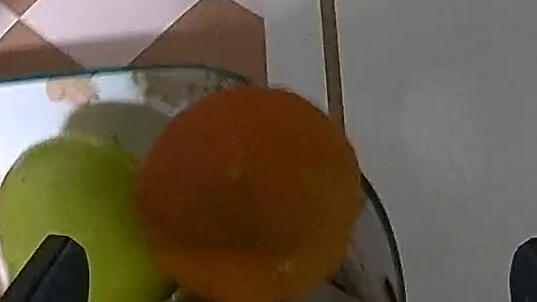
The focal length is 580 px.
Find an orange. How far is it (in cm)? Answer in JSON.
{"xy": [252, 185], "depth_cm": 11.6}
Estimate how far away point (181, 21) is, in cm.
20.2
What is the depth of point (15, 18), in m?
0.213
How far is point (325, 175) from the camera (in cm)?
12.2
